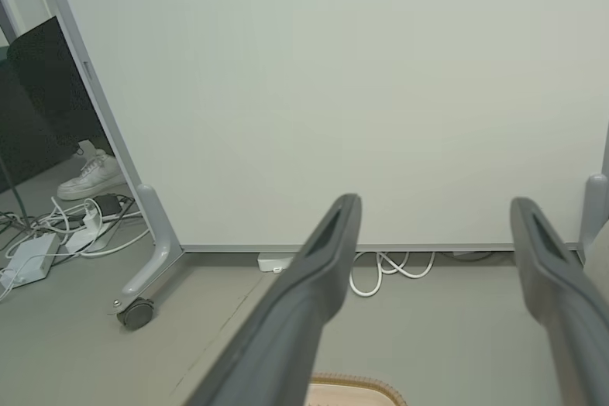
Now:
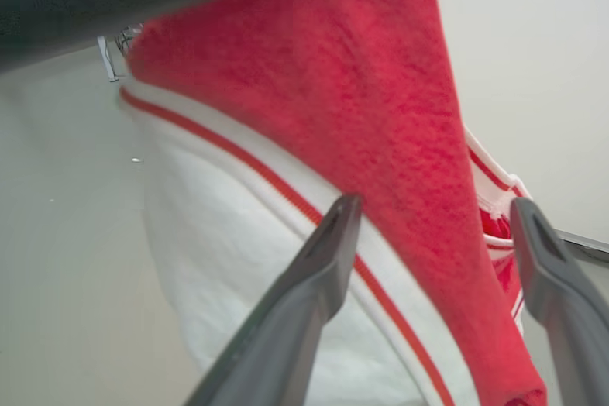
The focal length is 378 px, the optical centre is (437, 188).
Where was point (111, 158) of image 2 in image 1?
out of view
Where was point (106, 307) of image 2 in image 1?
out of view
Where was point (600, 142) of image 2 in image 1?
[430, 158]
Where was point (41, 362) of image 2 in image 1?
out of view
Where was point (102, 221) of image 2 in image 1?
out of view
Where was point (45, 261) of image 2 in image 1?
out of view
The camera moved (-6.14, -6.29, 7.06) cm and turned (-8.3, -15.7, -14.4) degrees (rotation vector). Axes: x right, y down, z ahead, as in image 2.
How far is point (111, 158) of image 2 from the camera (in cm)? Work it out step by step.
Match in image 1: out of view, so can't triangulate
Estimated depth ≈ 110.1 cm
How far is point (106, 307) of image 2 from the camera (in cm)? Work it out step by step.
Match in image 1: out of view, so can't triangulate
Estimated depth ≈ 68.9 cm
